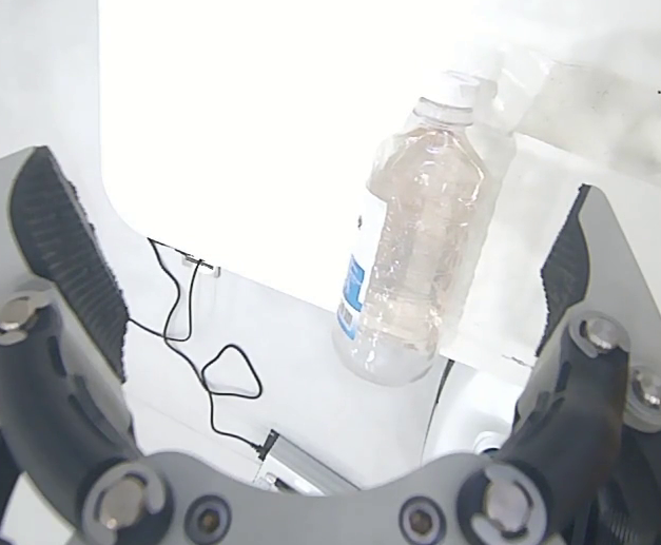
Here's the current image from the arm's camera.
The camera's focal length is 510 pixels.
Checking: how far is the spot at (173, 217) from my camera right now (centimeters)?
40.2 cm
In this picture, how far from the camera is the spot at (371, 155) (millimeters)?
313 mm
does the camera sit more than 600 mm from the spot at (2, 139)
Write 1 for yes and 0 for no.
1
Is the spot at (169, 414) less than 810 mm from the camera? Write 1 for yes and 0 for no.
0
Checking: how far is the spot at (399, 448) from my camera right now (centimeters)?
125.8 cm
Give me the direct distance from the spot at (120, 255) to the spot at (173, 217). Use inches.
39.8 in
